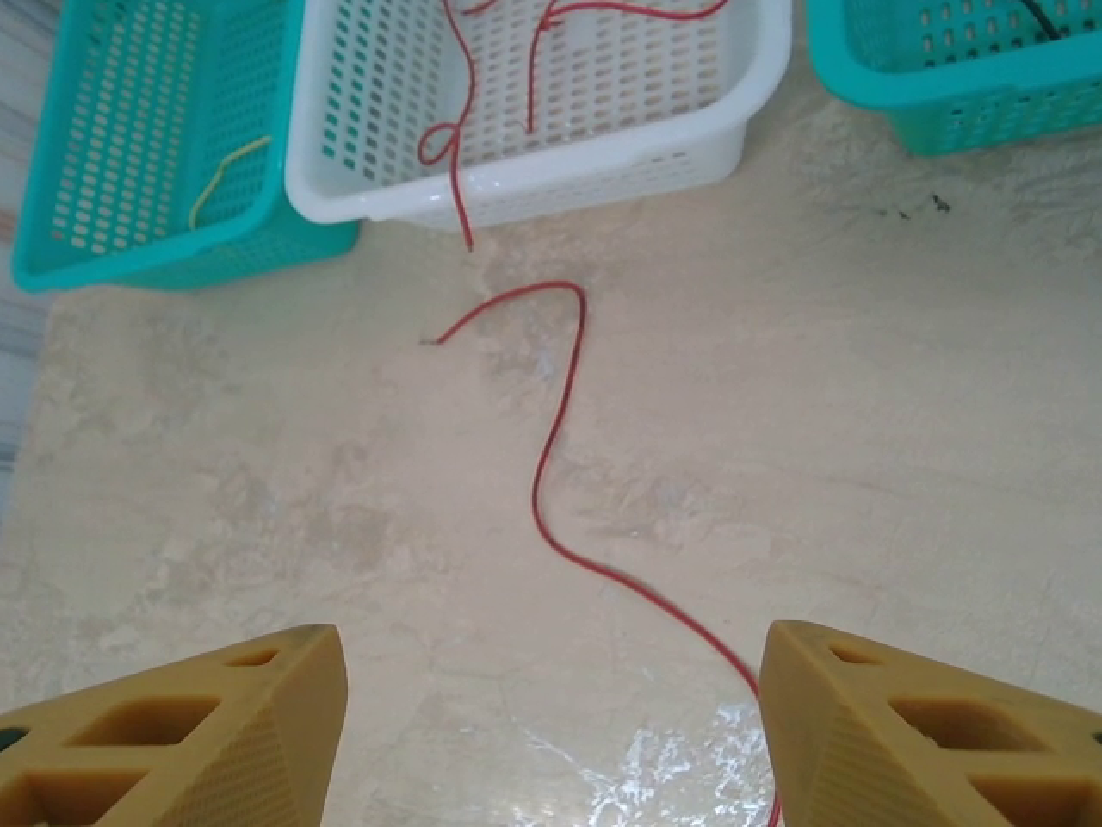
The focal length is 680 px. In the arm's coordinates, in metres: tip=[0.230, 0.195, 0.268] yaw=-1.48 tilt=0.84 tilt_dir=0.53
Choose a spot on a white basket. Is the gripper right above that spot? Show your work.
White basket: pixel (648, 102)
Where the gripper would land: (791, 614)
Error right in the image: about -0.052 m
Error up in the image: about 0.288 m
Image right, in the arm's axes = (cos(yaw), sin(yaw)) = (cos(-1.48), sin(-1.48)) = (0.091, -0.996)
Image up, in the arm's axes = (-sin(yaw), cos(yaw)) = (0.996, 0.091)
Move = error right * image right + error up * image up = -0.052 * (0.091, -0.996) + 0.288 * (0.996, 0.091) = (0.282, 0.078) m
New position = tip + move = (0.230, 0.195) + (0.282, 0.078) = (0.512, 0.273) m
Distance to move = sqrt(0.282^2 + 0.078^2) = 0.293 m
Lined up (within 0.02 m)? 0.293 >= 0.02, so no
